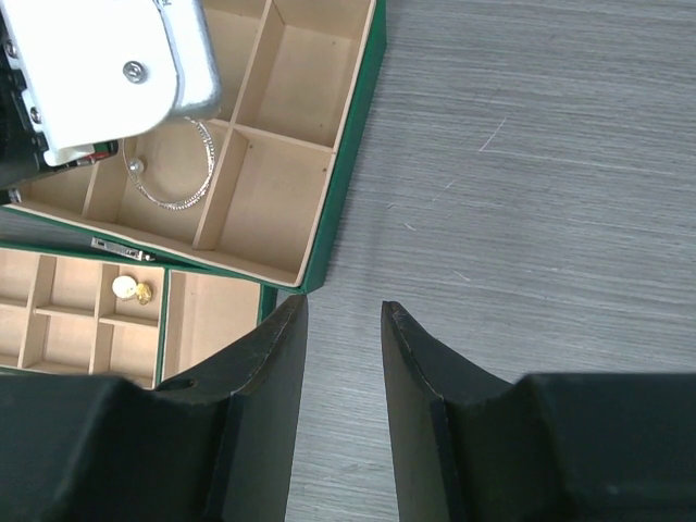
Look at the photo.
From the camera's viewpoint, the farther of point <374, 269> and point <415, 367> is point <374, 269>.
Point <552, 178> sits 27.5 cm from the camera.
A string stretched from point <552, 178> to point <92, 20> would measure 26.0 cm.
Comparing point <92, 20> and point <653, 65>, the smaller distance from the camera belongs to point <92, 20>.
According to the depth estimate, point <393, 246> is 28.6 cm from the camera.
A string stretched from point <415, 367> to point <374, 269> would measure 20.2 cm.
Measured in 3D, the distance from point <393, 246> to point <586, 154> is 13.8 cm.
